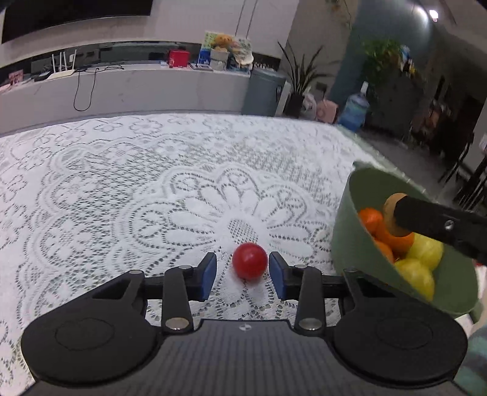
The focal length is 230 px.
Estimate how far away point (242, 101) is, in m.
1.655
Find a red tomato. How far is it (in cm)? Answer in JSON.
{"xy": [250, 261], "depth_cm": 17.9}
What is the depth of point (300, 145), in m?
0.438
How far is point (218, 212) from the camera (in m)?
0.241
